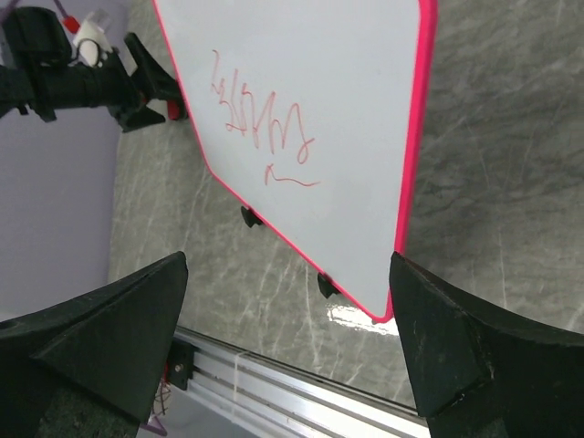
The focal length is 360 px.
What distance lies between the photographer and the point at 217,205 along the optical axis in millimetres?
547

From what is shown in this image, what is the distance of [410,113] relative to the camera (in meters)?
0.18

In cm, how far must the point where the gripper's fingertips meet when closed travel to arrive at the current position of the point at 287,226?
24.0

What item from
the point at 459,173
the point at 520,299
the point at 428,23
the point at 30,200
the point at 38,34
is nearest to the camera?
the point at 428,23

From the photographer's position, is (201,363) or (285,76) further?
(201,363)

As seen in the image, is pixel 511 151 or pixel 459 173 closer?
pixel 511 151

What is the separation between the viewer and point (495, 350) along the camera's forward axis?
2.65 inches

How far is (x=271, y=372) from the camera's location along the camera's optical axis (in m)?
0.44

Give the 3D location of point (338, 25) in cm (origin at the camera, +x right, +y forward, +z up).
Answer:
(2.0, 18.8, 10.1)

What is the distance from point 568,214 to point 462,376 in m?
0.25

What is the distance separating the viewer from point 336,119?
23.0cm

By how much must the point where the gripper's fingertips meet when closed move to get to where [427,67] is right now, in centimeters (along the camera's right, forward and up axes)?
(6.3, 1.1, 8.6)

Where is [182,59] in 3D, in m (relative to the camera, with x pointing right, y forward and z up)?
(-0.131, 0.398, 0.176)

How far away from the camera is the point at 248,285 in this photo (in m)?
0.49

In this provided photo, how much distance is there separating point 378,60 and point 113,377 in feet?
0.56

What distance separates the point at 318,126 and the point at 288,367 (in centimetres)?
31.4

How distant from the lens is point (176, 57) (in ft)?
1.34

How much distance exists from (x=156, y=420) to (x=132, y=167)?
49.1 cm

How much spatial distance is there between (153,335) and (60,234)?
2.594 feet

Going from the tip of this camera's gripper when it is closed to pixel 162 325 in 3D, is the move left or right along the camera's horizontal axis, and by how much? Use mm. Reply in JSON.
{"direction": "left", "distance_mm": 42}

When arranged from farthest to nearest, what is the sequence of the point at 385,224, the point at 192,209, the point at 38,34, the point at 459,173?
the point at 192,209 > the point at 38,34 > the point at 459,173 > the point at 385,224

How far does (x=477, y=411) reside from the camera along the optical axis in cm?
7.5

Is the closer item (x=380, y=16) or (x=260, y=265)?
(x=380, y=16)

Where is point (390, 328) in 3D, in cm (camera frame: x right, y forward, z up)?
(8.8, 34.8, -10.8)

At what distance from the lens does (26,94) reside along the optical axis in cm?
43.6

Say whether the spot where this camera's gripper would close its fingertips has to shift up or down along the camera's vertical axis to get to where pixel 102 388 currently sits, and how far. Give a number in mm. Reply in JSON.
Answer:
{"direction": "down", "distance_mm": 23}

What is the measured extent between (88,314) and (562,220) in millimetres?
305
